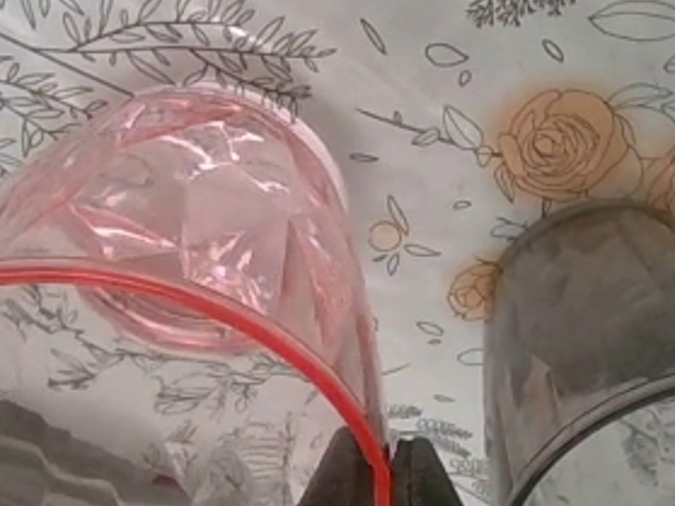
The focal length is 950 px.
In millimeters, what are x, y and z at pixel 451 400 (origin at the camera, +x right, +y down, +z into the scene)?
(30, 38, 245)

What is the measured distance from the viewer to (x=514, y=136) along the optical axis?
0.207m

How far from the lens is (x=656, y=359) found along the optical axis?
0.492ft

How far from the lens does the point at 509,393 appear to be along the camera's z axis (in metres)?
0.175

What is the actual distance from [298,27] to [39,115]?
0.185 feet

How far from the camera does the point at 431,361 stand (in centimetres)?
23.8

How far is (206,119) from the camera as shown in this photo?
0.194m

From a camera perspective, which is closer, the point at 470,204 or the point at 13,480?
the point at 13,480

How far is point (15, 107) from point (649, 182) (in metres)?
0.137

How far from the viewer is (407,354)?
236 mm

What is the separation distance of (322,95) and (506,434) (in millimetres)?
80

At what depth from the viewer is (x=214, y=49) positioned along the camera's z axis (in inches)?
7.69

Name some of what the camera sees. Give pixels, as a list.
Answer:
- pink glass (107,359)

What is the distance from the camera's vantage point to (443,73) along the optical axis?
19.9 centimetres

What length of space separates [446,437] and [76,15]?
5.26 inches

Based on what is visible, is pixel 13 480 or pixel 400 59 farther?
pixel 400 59

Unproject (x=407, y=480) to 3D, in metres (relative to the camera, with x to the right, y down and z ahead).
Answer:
(0.009, 0.028, 0.116)

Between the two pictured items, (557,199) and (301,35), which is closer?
(301,35)
